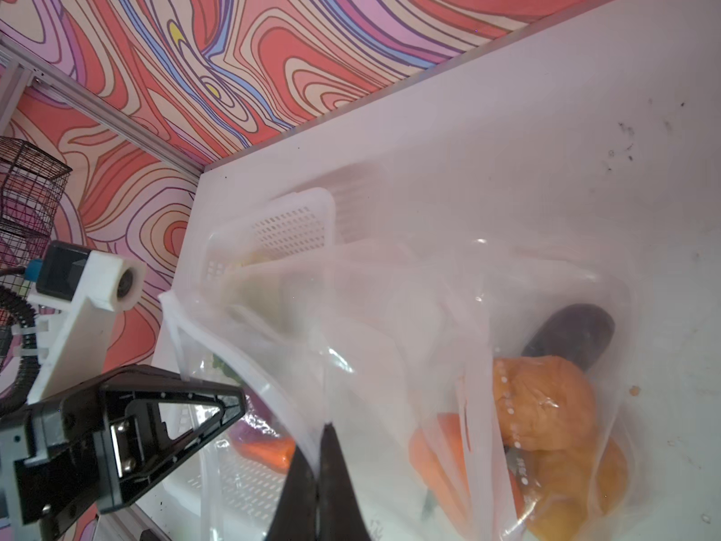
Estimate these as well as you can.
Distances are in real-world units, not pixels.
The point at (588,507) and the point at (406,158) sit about 38.4 cm from each other.
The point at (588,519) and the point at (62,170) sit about 79.0 cm from each other.
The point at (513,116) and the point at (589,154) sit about 9.5 cm from each other.
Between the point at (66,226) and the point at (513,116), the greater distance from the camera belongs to the point at (66,226).
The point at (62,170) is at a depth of 46.7 cm.
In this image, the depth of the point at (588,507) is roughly 22.8 cm.
